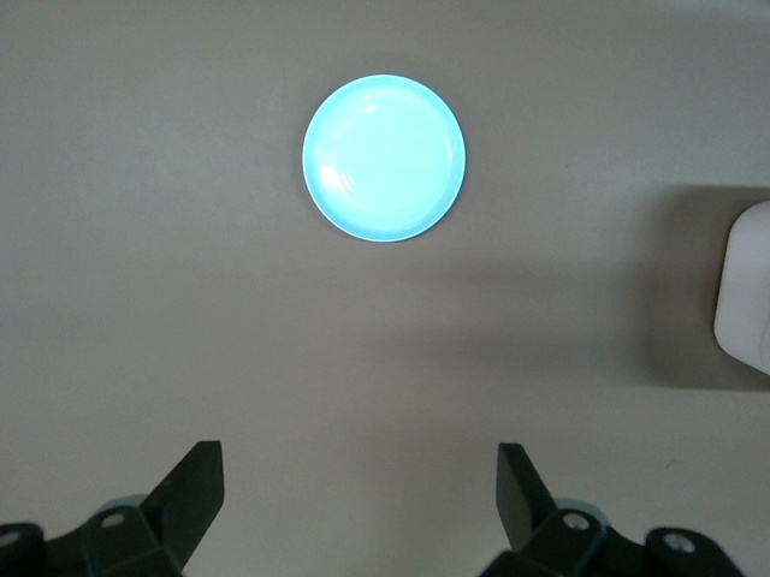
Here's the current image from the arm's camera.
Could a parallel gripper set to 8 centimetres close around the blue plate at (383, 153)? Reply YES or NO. NO
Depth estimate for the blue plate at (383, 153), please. ~53.9 centimetres
